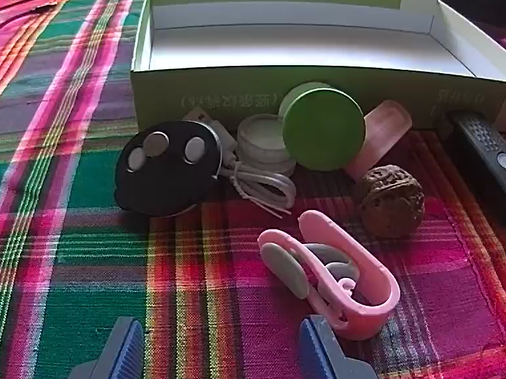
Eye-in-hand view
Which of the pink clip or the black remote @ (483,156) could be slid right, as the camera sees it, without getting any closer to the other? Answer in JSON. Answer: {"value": "the black remote"}
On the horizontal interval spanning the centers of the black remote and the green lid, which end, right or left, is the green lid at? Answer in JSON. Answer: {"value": "left"}
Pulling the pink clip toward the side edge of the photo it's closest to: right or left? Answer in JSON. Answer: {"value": "right"}
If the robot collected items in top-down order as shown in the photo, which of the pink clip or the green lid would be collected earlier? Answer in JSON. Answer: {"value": "the green lid"}
